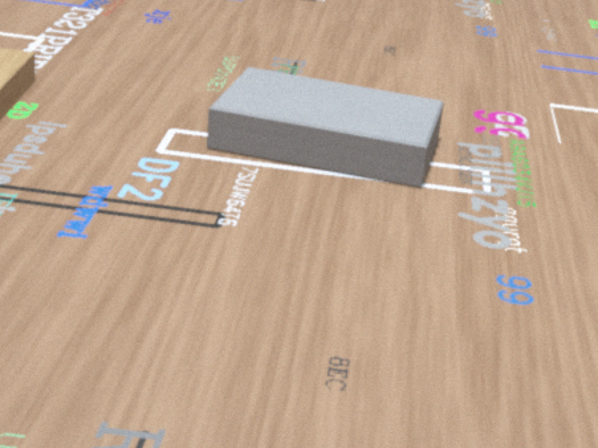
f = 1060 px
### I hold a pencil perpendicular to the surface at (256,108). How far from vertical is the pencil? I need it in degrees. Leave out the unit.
2

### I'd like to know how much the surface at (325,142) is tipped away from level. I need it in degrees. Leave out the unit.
90

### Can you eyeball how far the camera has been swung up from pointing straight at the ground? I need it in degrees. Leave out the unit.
62

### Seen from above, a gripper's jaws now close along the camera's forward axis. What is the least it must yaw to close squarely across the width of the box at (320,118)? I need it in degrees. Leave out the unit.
15

